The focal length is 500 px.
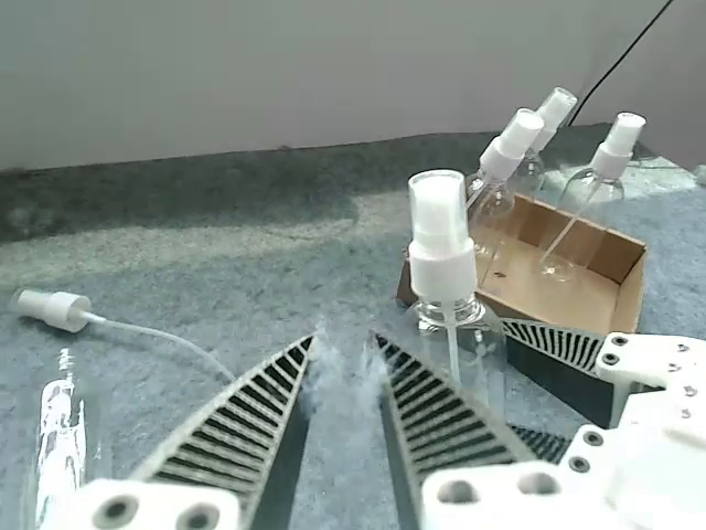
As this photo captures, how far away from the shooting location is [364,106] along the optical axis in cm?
54.2

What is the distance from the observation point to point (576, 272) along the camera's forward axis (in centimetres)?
41.8

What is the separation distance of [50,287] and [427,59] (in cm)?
42.3

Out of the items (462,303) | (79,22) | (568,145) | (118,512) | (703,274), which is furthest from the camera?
(568,145)

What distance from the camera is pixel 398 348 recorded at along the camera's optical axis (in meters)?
0.12

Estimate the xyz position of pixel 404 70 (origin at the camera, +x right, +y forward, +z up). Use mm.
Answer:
(55, 536, 207)

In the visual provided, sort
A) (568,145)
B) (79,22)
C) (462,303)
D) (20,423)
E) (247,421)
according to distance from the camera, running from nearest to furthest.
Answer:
(247,421)
(462,303)
(20,423)
(79,22)
(568,145)

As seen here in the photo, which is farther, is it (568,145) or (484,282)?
(568,145)

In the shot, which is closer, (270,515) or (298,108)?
(270,515)

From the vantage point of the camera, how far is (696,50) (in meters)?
0.72

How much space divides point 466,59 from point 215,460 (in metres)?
0.56

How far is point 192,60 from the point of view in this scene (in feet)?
1.44

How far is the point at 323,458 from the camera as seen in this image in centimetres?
26.9

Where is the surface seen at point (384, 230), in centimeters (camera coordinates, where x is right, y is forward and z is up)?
(2.8, 44.3, 3.0)

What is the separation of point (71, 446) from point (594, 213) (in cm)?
37.5

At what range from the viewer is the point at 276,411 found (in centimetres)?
10.4

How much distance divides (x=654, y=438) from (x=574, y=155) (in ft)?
1.82

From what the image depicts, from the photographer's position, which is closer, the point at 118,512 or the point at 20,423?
the point at 118,512

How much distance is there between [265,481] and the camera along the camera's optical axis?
8.4 cm

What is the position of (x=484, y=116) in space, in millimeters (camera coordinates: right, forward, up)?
(166, 626, 184)

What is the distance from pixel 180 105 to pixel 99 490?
0.44 metres

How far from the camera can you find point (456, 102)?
0.59 meters

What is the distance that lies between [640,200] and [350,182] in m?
0.32
